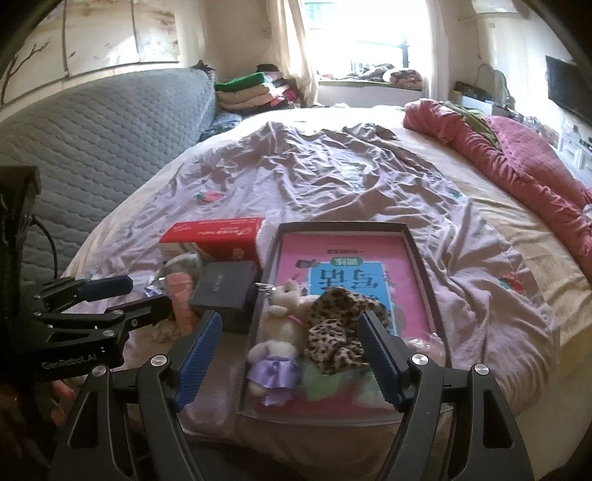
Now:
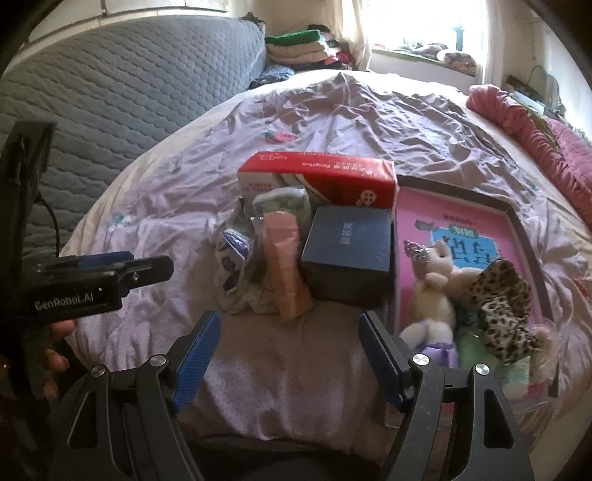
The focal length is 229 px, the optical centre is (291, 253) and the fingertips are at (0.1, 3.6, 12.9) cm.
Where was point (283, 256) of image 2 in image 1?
[181, 302]
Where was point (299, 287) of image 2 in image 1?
[193, 321]
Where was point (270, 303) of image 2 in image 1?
[179, 333]
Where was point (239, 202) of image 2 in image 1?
[163, 264]
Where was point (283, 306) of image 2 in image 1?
[184, 334]
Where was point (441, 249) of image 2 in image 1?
[288, 285]
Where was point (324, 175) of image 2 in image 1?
[208, 241]
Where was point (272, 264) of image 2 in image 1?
[175, 308]
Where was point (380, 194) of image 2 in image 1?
[246, 250]
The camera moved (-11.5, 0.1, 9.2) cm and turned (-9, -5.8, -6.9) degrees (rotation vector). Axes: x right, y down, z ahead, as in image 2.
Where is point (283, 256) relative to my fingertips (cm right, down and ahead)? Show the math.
Match in image 1: (181, 302)
Lens distortion: too large to triangulate
Estimated depth ≈ 19.8 cm
Right of the camera = (x − centre x) × depth / focal length = (283 − 291) × 19.8 / 229 = -0.7 cm
Down from the camera = (y − centre y) × depth / focal length = (256 − 253) × 19.8 / 229 = 0.3 cm
Offset = (right, down, depth) − fingertips = (-0.7, 0.3, 19.8) − (0.1, 3.6, 12.9) = (-0.8, -3.3, 6.9) cm
Between the fingers? no
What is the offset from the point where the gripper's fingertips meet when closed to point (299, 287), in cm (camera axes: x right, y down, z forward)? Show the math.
Match in image 1: (193, 321)
Lens distortion: too large to triangulate
Estimated depth ≈ 20.4 cm
Right of the camera = (x − centre x) × depth / focal length = (299 − 291) × 20.4 / 229 = 0.7 cm
Down from the camera = (y − centre y) × depth / focal length = (287 − 253) × 20.4 / 229 = 3.0 cm
Offset = (right, down, depth) − fingertips = (0.7, 3.0, 20.4) − (0.1, 3.6, 12.9) = (0.6, -0.6, 7.5) cm
Between the fingers? no
